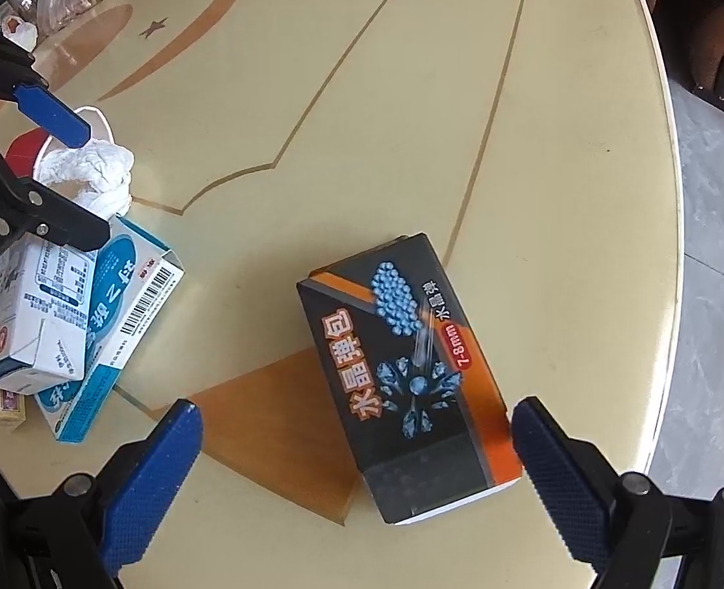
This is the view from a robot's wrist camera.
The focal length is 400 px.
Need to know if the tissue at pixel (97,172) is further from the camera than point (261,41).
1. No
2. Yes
1. No
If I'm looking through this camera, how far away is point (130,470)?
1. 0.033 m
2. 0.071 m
2. 0.071 m
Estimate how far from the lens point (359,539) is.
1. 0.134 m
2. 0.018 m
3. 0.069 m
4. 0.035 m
1. 0.134 m
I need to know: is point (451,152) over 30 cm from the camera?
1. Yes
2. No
2. No
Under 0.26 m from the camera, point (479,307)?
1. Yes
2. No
1. Yes
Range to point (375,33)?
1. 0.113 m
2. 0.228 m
2. 0.228 m
